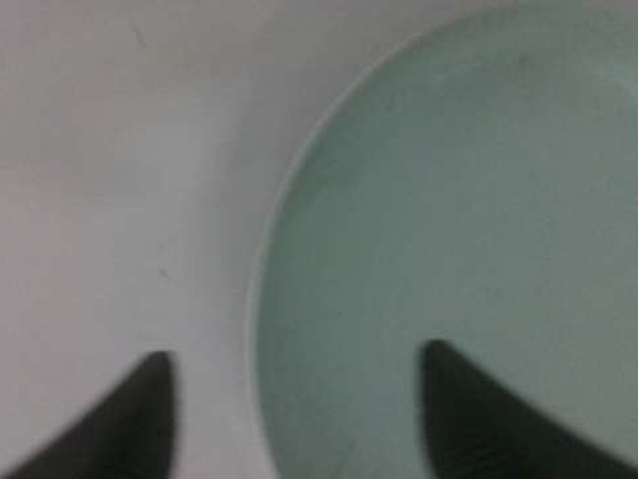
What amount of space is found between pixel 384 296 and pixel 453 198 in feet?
0.124

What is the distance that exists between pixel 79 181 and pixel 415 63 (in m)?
0.107

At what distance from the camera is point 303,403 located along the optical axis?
7.16 inches

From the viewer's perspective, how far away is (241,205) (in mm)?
178

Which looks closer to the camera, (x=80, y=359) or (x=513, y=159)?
(x=80, y=359)

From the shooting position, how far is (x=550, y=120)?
20.1cm

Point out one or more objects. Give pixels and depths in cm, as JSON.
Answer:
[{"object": "green bowl", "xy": [484, 200], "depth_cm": 19.5}]

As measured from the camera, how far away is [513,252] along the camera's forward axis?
0.649 feet

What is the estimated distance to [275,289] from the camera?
0.180 meters

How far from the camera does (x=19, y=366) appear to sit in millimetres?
160

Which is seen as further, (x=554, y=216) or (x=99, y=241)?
(x=554, y=216)

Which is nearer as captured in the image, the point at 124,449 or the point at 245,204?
the point at 124,449

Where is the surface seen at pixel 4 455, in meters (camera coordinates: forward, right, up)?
(0.160, -0.085, -0.059)

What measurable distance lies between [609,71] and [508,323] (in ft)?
0.303

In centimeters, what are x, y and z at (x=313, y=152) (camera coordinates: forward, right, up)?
(18.3, -0.2, 2.6)

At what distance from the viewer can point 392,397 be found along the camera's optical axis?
0.189 metres

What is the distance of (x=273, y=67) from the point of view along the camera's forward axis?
181mm

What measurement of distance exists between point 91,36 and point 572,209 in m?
0.159
